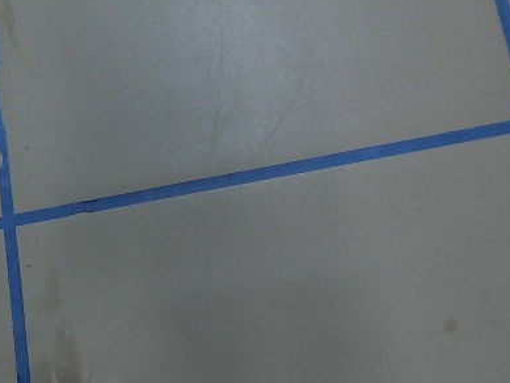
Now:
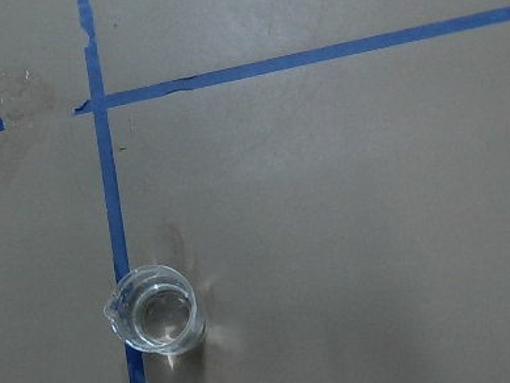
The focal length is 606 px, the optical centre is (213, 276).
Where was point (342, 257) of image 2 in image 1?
[220, 375]
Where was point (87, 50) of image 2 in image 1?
[0, 170]
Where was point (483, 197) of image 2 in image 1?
[347, 324]
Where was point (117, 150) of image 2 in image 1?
[24, 266]
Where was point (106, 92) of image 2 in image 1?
[16, 211]
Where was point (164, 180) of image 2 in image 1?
[65, 296]
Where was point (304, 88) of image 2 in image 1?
[194, 215]
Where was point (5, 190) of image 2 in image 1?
out of view
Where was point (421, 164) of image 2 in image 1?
[294, 291]
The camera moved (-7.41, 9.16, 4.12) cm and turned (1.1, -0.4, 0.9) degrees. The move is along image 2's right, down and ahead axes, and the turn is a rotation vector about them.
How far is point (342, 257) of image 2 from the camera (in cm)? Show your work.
Match in image 1: (220, 375)
Lens distortion: small
With the camera's turn undone = (220, 375) rotated by (-1.1, 0.4, -0.9) degrees = (226, 387)
Parallax in y = 387 - 257 = 130 px
Pixels from centre = 387 - 276 = 111 px
Depth = (focal length · move down - pixels from centre · move ahead) / parallax = (606 · 9.16 - 111 · 4.12) / 130 = (5550.96 - 457.32) / 130 = 5093.64 / 130 = 39.2 cm
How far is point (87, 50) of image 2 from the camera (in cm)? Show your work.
Match in image 1: (0, 170)
Lens distortion: small
With the camera's turn undone = (0, 170) rotated by (-1.1, 0.4, -0.9) degrees = (4, 185)
Parallax in y = 185 - 50 = 135 px
Pixels from centre = 185 - 276 = -91 px
Depth = (focal length · move down - pixels from centre · move ahead) / parallax = (606 · 9.16 - (-91) · 4.12) / 135 = (5550.96 - (-374.92)) / 135 = 5925.88 / 135 = 43.9 cm
